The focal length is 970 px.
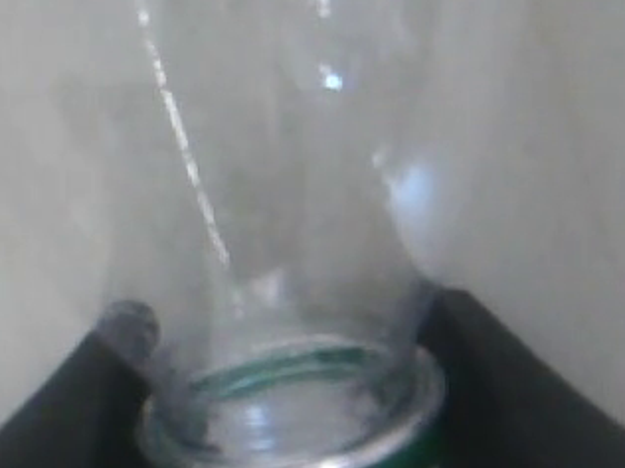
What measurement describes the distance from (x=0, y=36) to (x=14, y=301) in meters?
0.04

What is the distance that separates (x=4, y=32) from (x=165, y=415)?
6.7cm

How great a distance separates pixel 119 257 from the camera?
14.5cm

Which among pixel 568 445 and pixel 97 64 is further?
pixel 97 64

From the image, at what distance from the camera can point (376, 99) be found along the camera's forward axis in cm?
13.6

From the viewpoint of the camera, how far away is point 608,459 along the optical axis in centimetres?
8.6

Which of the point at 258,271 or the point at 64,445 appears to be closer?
the point at 64,445

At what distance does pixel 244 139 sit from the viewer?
0.14m

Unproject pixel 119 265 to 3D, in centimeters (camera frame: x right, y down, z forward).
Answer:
(-2.9, 0.5, 14.5)

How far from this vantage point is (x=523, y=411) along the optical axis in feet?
0.31

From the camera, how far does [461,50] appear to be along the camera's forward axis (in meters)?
0.13

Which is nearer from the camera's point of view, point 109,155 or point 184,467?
point 184,467

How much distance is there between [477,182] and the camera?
0.14 metres

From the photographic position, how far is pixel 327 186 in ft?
0.46

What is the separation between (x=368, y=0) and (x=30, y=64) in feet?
0.17

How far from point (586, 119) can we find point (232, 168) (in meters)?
0.05

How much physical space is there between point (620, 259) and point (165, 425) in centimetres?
6.5

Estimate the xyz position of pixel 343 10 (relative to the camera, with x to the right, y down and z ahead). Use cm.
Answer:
(0.4, -3.1, 13.4)

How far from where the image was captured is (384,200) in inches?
5.47

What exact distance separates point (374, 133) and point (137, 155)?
35mm

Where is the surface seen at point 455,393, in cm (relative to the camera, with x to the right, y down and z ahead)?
(1.5, 1.7, 10.7)
